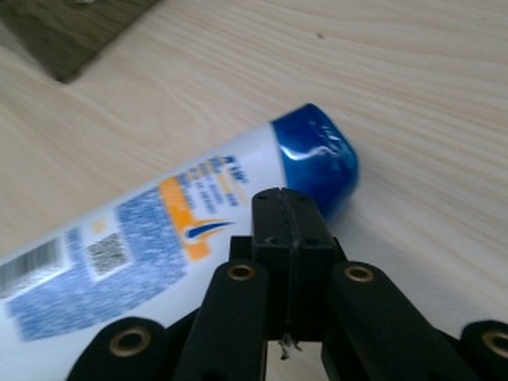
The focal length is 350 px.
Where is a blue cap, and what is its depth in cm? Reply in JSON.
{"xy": [321, 164], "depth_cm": 12.8}
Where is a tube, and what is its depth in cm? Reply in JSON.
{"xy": [126, 264], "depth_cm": 11.9}
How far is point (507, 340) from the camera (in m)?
0.056
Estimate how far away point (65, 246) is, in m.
0.126
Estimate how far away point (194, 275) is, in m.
0.107
